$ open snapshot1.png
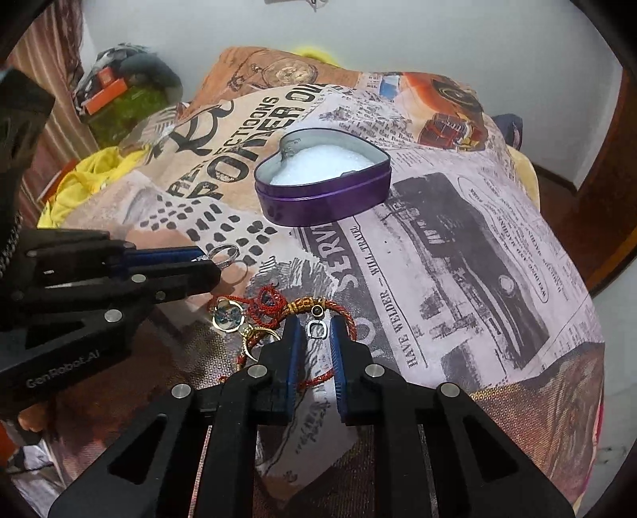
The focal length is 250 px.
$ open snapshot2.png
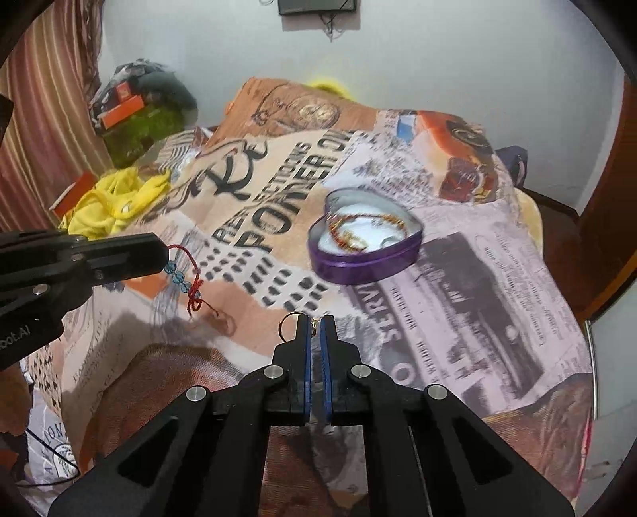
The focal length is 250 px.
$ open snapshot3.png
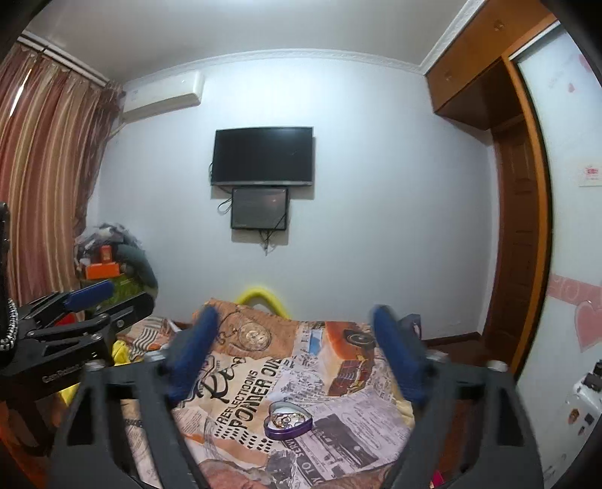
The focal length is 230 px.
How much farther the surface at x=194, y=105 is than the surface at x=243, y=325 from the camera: 28 in.
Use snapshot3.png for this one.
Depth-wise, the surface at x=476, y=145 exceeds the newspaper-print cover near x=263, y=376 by 37 in.
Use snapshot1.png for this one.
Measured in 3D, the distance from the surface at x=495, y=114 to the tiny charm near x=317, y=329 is 64 in.
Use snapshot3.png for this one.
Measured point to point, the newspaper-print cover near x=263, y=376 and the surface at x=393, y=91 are 83 in apart.
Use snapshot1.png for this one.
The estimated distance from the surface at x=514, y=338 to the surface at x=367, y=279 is 4 in.
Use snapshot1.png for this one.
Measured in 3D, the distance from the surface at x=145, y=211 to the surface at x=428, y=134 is 13 in.
